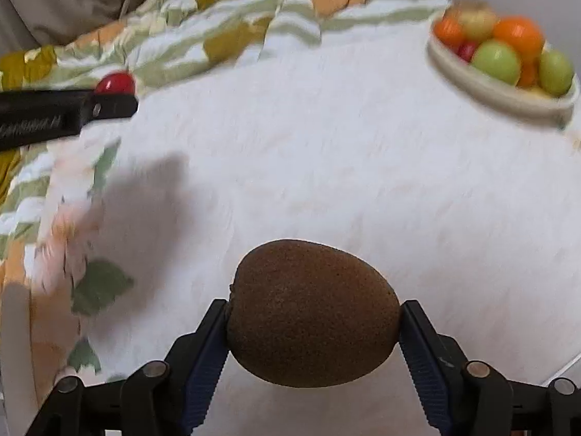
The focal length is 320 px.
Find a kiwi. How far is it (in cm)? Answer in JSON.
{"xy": [314, 317], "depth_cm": 9.3}
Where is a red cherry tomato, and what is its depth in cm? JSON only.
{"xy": [116, 82], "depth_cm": 16.5}
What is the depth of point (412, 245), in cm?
20.8
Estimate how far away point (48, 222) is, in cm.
23.8
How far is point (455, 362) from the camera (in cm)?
7.6
